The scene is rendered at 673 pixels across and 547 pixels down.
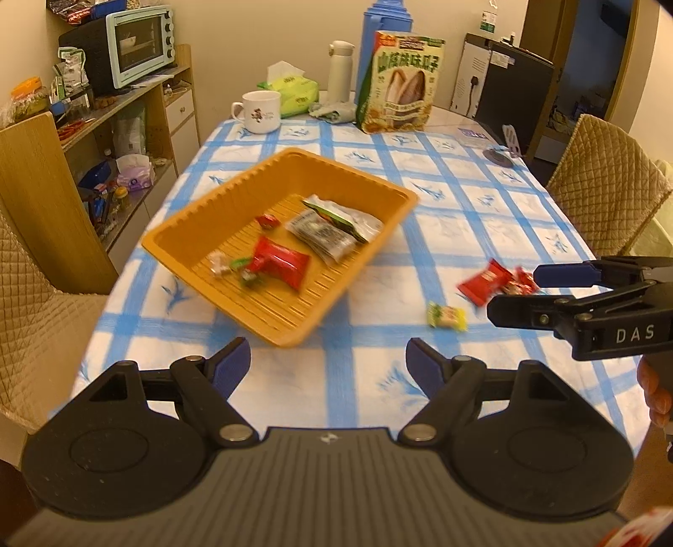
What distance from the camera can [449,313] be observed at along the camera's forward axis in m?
0.324

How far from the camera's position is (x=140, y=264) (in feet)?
1.160

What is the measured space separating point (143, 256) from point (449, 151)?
0.647m

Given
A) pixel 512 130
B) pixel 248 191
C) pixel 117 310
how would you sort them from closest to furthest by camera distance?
pixel 117 310
pixel 248 191
pixel 512 130

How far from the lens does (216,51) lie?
42.93 inches

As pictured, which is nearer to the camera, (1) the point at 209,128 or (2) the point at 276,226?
(2) the point at 276,226

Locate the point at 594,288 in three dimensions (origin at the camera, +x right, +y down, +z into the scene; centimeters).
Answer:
(44.8, 3.7, 38.4)

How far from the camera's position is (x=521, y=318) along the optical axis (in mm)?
143

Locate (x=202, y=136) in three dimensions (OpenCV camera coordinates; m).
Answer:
(-0.629, -0.651, 1.386)

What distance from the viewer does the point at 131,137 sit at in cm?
98.7

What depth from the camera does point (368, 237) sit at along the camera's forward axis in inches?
15.24

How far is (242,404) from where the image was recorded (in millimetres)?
253

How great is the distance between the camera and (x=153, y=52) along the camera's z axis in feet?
2.992

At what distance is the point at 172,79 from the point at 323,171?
1178 millimetres

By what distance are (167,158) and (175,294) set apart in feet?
3.496

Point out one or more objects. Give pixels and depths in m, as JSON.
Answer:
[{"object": "red packet", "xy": [279, 262], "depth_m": 0.330}, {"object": "yellow-green candy", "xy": [446, 315], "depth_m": 0.322}, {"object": "orange tray", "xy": [211, 211], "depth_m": 0.358}, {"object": "tissue pack", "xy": [293, 89], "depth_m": 0.677}, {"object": "toaster oven", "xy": [138, 38], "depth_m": 0.789}, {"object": "white bottle", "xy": [339, 69], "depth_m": 0.746}]

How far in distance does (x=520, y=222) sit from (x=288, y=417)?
49.3 cm

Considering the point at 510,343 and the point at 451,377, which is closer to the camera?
the point at 451,377
